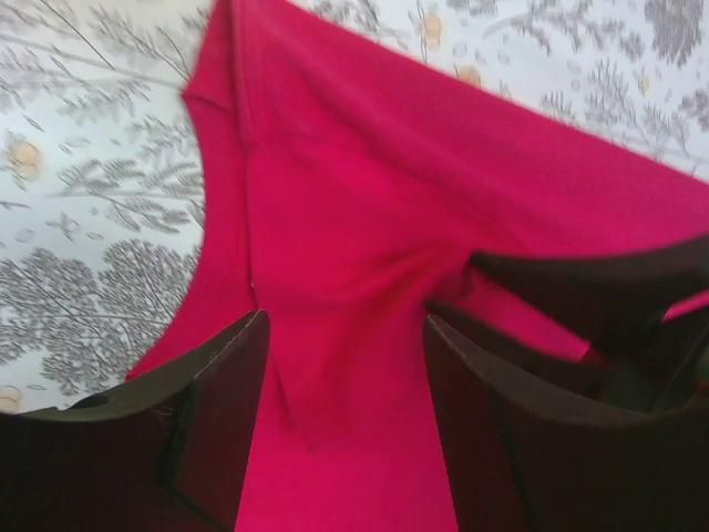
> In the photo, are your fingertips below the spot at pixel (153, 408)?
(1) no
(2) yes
(1) no
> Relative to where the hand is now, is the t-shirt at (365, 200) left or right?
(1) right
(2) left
(1) right
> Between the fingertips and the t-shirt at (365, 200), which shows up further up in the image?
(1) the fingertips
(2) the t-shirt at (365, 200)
(2) the t-shirt at (365, 200)
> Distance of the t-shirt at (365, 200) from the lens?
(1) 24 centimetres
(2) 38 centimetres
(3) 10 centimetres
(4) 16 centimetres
(1) 24 centimetres
